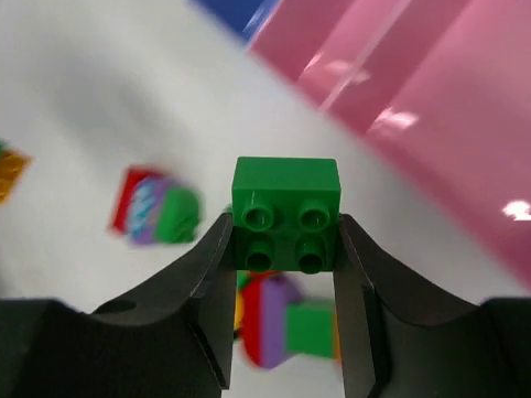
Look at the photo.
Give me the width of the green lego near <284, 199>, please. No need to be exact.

about 30 mm

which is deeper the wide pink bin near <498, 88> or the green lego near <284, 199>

the wide pink bin

